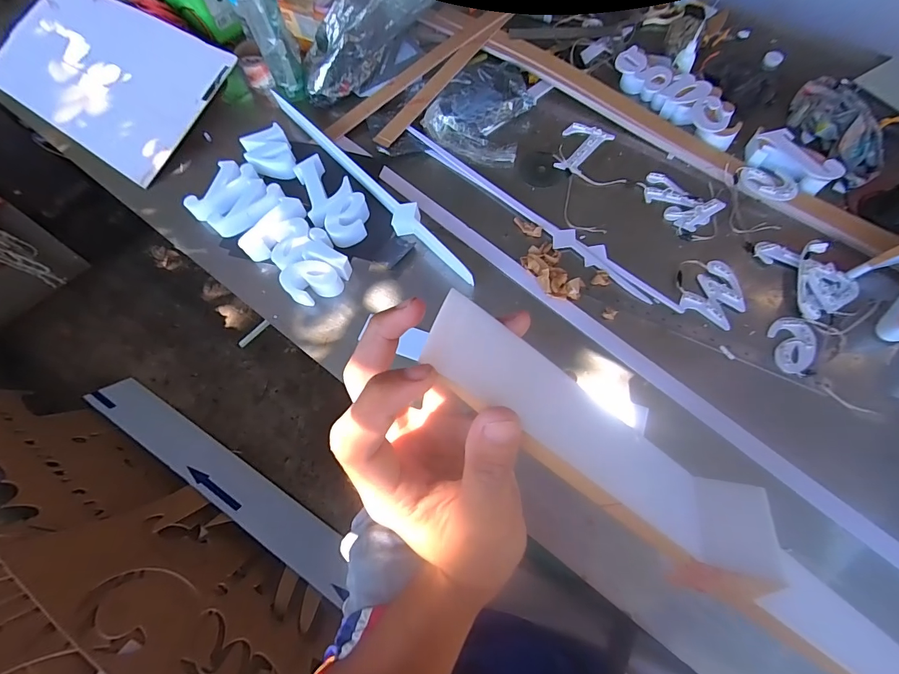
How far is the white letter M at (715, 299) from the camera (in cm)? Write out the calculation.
Edge pixels: (719, 261), (720, 328)
Physical size ≈ 10.8 cm
Size in pixels = √((720 - 719)² + (328 - 261)²) = 67 px
Focal length ≈ 400 px
Distance from the camera = focal length · physical size / size in pixels = 400 · 10.8 / 67 = 64.5 cm
